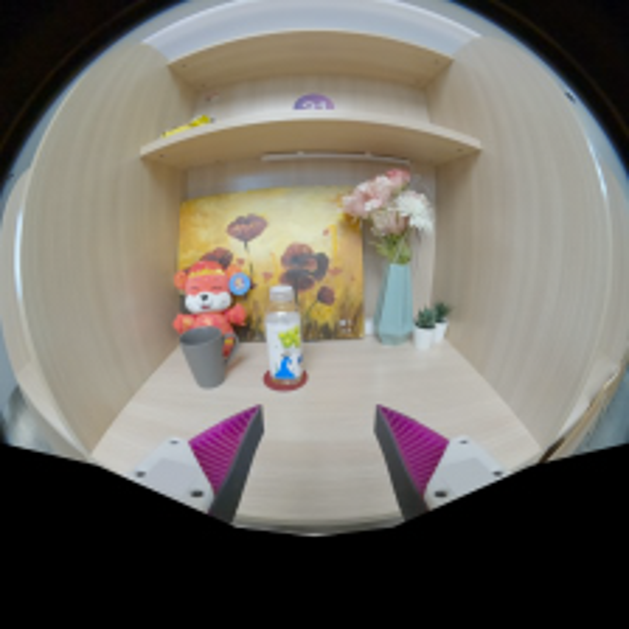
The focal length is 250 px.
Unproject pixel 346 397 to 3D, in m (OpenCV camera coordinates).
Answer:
(0.056, 0.150, 0.420)

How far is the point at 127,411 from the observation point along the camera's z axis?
335 mm

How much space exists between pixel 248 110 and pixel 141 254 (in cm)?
51.3

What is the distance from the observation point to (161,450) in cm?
8.1

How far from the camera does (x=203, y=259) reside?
598 millimetres

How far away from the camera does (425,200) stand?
480 mm

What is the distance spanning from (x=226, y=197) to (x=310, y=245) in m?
0.270

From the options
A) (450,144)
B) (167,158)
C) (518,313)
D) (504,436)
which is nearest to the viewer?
(504,436)

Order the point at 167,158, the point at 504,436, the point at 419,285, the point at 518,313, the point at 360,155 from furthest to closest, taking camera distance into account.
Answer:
the point at 419,285
the point at 360,155
the point at 167,158
the point at 518,313
the point at 504,436

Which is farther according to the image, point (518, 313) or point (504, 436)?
point (518, 313)

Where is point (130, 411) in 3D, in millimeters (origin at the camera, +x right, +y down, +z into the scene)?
(-352, 187, 337)

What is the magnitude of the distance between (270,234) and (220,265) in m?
0.148

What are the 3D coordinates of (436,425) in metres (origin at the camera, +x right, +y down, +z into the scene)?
(0.195, 0.179, 0.329)

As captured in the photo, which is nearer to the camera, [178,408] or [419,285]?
[178,408]

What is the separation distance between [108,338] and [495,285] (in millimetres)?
758

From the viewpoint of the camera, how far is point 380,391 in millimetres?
428

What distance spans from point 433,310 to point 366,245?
0.258m

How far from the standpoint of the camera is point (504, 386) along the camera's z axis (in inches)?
13.94

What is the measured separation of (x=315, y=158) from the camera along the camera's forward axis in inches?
22.58

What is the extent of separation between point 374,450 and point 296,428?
125 millimetres

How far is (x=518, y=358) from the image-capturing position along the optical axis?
0.322 metres

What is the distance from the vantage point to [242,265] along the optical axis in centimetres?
60.0

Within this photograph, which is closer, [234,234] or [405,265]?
[405,265]
